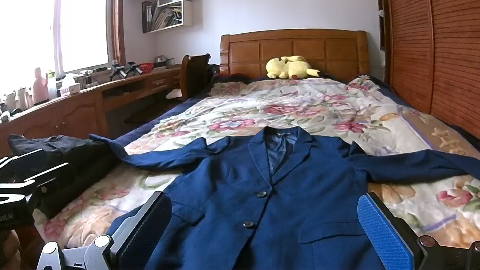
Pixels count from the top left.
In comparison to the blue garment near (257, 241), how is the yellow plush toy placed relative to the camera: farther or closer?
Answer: farther
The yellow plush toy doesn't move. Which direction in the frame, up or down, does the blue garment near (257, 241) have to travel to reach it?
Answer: up
